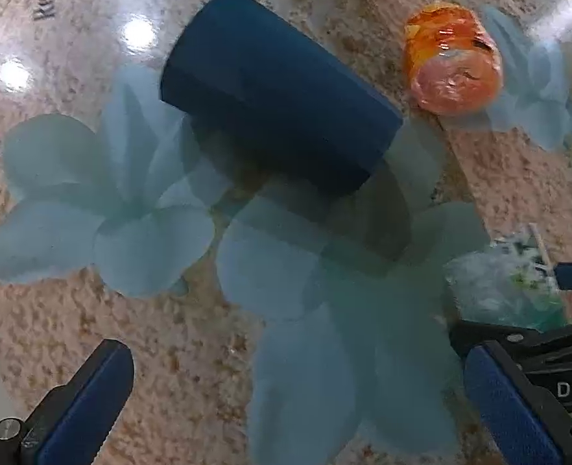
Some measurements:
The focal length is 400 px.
Do you see a dark blue faceted cup anywhere? Return a boolean. Answer: true
